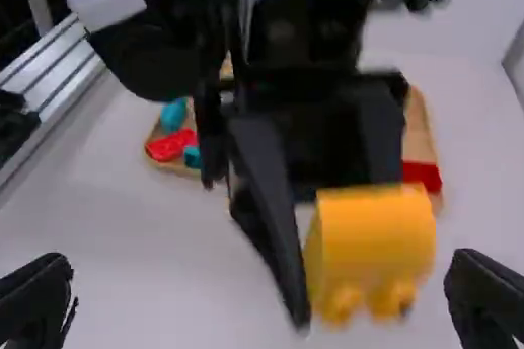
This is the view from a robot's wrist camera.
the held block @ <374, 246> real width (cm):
4
